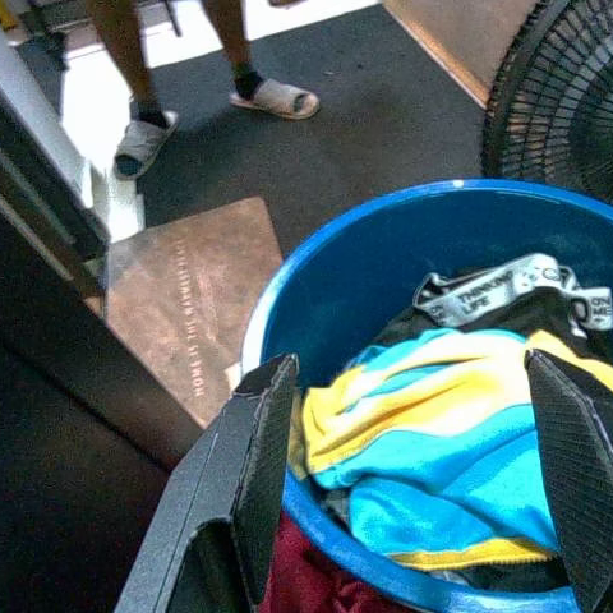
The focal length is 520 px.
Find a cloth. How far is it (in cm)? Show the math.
Position in the image: (424, 428)
Edge pixels: (470, 332), (490, 562)
Span in pixels = sqrt((490 - 470)^2 + (562 - 332)^2) = 231 px
Real span ≈ 15.2 cm
Distance = focal length * real span / span in pixels = 520 * 15.2 / 231 = 34.2 cm
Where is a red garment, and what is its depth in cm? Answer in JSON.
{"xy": [305, 584], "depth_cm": 44.6}
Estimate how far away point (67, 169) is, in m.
1.075
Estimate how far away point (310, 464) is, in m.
0.382
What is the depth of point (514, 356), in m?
0.363
